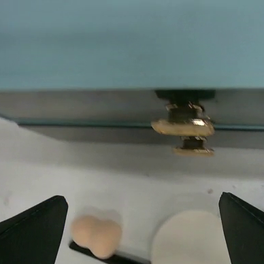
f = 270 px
Before I do anything, I need to know how wide the peach sponge at column 96, row 235 is. Answer in centimeters.
3.3

Straight-line distance, the peach sponge at column 96, row 235 to the counter at column 1, row 156? Answer in centimeters.
18.1

Please, the length of the peach sponge at column 96, row 235? Answer in centimeters.
5.8

which one is more distant the round puff at column 193, row 255 or the teal drawer box at column 137, row 40
round puff

